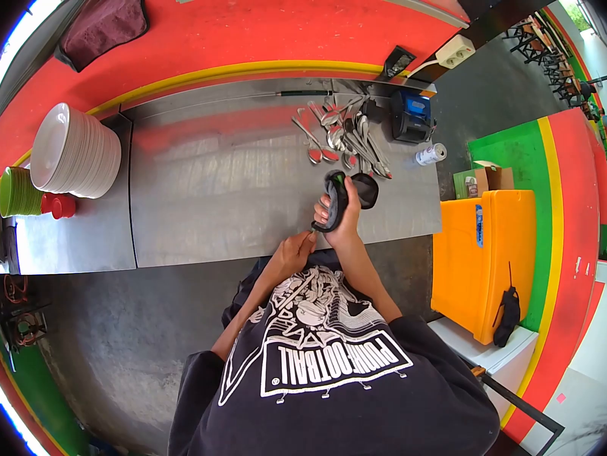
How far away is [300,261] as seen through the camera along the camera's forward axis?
1.378 ft

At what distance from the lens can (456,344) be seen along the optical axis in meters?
1.131

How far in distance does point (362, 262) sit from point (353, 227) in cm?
6.6

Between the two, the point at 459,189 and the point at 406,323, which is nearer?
the point at 406,323

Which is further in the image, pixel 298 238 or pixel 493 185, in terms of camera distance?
pixel 493 185

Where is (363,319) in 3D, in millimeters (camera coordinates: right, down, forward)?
(88, 133, 314)

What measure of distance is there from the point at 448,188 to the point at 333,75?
4.969 ft

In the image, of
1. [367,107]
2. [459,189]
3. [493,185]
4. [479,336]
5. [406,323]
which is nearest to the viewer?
[406,323]

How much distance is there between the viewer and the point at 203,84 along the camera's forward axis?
1.720 feet

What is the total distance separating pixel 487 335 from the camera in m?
0.950

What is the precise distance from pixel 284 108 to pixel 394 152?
371mm

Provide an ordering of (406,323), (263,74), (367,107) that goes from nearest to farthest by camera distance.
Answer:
(406,323) < (263,74) < (367,107)

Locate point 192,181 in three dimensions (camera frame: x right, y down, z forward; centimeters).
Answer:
(-35.0, -14.6, 66.6)

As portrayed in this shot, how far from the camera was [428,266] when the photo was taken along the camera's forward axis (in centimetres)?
158.2

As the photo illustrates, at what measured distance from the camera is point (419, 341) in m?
0.321

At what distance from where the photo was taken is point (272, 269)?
401 millimetres

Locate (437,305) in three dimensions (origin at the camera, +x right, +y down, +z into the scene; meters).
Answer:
(1.047, 0.608, 1.529)

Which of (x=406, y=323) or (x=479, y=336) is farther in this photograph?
(x=479, y=336)

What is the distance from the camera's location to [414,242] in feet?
5.000

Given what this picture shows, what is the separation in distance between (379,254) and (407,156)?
926 millimetres

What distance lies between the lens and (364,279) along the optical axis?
41.0cm

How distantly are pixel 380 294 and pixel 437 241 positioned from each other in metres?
1.414

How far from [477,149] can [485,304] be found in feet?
4.372
